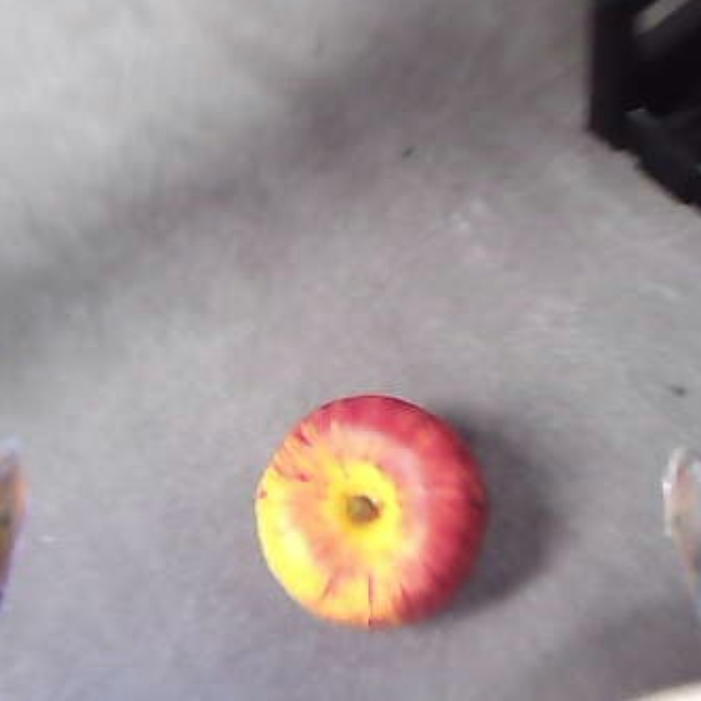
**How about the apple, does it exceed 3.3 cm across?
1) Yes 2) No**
1

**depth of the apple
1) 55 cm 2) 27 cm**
2

